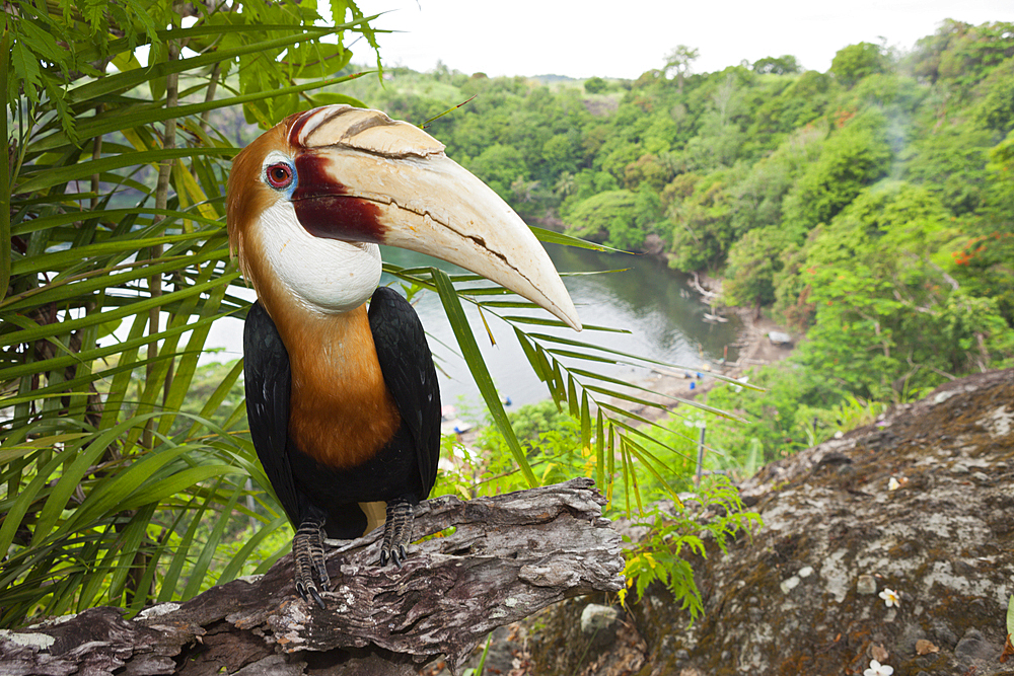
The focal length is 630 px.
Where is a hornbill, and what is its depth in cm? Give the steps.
Pixel: (329, 332)
Edges: (320, 604), (373, 114)
Size in the image = √((373 − 320)² + (604 − 114)²) = 493 px
Actual size ≈ 38.0 cm
Distance = focal length × actual size / size in the image = 630 × 38.0 / 493 = 48.6 cm
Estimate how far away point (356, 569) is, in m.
0.549
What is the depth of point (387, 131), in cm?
45.0
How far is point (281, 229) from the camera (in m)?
0.468
